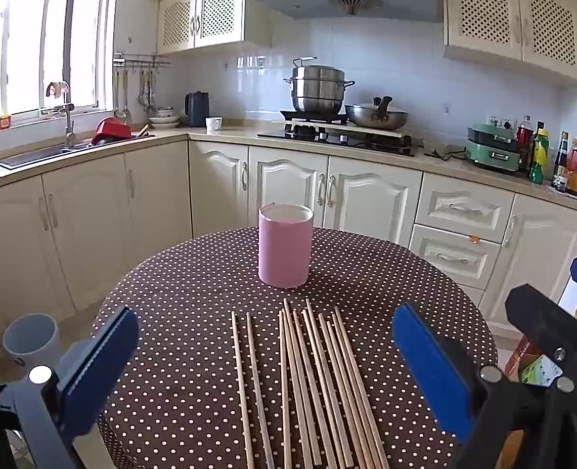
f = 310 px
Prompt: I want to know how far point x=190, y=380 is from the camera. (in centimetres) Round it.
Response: 30 centimetres.

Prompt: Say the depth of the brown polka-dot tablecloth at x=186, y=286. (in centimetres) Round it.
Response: 46 centimetres.

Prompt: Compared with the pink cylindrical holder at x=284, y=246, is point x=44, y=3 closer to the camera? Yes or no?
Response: No.

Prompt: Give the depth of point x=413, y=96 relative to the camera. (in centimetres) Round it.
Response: 153 centimetres.

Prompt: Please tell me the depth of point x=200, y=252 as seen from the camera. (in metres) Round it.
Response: 0.57 metres.

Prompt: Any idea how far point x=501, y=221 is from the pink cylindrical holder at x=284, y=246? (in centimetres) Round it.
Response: 108 centimetres.

